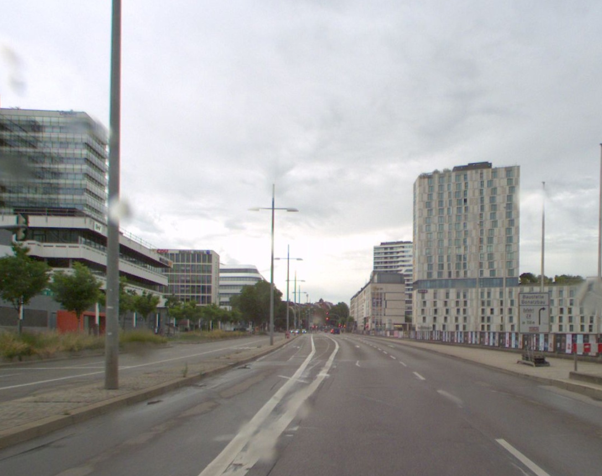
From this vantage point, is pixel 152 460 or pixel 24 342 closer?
pixel 152 460

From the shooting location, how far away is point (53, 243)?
84.4m

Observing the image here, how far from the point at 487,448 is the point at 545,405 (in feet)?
13.3

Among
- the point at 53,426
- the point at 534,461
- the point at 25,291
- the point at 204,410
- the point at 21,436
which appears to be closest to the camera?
the point at 534,461

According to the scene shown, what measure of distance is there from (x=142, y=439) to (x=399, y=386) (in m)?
7.69

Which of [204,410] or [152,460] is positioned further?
[204,410]

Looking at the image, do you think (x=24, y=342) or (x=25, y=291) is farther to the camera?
(x=25, y=291)

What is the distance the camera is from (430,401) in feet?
34.3

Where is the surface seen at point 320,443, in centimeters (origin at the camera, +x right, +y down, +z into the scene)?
(29, 271, 691)

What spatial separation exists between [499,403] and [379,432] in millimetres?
3631

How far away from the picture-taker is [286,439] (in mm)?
7037

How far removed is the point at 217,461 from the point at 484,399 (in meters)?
6.62

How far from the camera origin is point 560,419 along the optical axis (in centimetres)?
798

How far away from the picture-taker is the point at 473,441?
658 cm

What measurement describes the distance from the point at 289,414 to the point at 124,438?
288 cm

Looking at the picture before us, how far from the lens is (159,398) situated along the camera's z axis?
13.3 meters

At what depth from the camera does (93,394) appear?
10882mm

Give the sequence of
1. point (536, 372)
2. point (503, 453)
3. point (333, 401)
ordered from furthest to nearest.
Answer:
point (536, 372), point (333, 401), point (503, 453)

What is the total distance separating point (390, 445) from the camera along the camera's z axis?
21.4ft

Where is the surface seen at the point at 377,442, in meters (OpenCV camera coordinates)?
(1.05, 2.70, 6.85)

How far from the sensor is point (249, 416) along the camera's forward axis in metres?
9.31

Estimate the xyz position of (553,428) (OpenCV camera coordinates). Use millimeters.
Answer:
(3769, 2744, 7221)

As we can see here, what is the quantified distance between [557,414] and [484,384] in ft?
16.3
